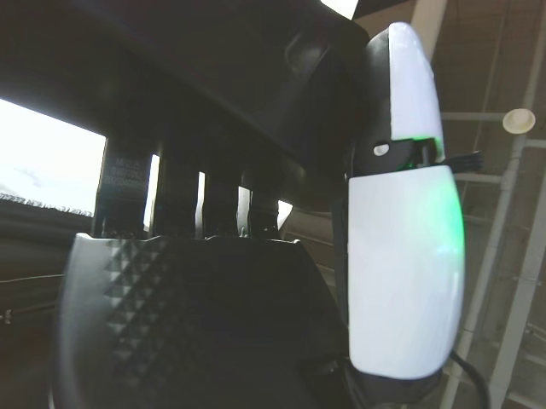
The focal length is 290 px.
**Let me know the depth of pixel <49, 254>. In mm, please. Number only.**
581

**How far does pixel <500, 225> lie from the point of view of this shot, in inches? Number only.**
67.6

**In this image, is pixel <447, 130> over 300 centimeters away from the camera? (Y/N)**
N

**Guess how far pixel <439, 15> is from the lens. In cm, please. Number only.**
195.1

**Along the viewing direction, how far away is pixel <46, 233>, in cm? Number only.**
59.8

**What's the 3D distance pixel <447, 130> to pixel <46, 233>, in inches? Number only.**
102.9

